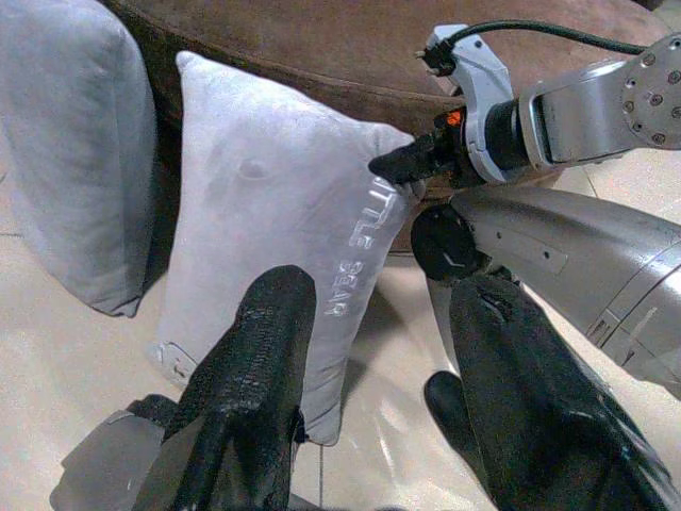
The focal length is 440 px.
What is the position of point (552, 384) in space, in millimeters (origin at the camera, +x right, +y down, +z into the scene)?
(29, 18, 62)

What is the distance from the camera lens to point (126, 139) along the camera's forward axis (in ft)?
1.51

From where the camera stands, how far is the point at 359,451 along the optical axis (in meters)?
0.60

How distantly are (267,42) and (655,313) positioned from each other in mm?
390

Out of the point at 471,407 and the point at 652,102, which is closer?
the point at 471,407

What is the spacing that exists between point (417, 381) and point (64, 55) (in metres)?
0.59

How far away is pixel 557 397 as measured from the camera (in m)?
0.06

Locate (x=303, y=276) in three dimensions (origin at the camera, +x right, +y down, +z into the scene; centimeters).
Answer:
(-1.0, 0.5, 10.0)

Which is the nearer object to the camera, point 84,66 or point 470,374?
point 470,374

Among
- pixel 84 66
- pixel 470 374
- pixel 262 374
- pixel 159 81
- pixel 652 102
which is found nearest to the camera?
pixel 262 374

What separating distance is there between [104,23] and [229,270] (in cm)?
24.9

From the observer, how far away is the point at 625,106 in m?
0.23

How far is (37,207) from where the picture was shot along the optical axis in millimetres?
507

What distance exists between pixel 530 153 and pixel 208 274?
0.31 metres

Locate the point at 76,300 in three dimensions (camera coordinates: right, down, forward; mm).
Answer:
(-397, 65, 629)

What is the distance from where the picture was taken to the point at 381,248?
1.287 ft

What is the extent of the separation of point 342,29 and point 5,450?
612 mm

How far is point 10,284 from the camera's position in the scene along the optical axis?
633 millimetres

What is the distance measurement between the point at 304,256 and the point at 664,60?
0.28m

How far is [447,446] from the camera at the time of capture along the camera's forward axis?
0.64m

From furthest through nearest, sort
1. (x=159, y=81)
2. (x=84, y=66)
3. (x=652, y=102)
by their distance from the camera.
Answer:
(x=159, y=81)
(x=84, y=66)
(x=652, y=102)

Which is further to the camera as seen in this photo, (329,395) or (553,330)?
(329,395)

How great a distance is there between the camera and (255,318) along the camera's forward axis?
0.247 ft
